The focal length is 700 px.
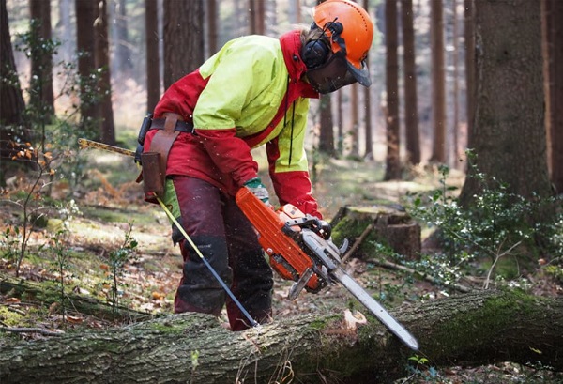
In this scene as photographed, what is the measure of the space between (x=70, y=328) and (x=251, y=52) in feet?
6.63

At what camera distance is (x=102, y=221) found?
27.1ft

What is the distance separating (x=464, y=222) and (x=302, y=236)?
2.64 m

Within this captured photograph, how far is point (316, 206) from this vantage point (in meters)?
4.59

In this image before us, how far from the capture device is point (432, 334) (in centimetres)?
361

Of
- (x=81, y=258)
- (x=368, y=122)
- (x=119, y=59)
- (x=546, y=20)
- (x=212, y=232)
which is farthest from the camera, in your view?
(x=119, y=59)

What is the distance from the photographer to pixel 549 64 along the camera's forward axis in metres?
15.7

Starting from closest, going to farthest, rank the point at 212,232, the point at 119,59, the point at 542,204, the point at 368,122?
the point at 212,232 → the point at 542,204 → the point at 368,122 → the point at 119,59

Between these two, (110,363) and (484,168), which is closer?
(110,363)

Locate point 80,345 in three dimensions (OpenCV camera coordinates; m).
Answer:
(-0.85, 0.65, 2.96)

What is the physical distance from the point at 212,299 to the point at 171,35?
24.8ft

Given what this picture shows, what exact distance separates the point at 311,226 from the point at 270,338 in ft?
2.86

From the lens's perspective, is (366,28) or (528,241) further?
(528,241)

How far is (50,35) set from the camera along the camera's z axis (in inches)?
663

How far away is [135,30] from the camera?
48.6 metres

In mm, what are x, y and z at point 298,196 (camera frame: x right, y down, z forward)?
(115, 31, 4633)

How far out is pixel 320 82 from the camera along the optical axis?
4.34m

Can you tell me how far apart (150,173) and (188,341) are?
1.35 metres

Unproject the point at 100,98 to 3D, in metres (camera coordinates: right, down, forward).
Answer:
(-2.43, -1.26, 9.45)

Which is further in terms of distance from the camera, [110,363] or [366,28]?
[366,28]

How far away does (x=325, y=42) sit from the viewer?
4.21m

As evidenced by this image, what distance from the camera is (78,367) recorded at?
291 centimetres

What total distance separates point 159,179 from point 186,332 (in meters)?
1.23
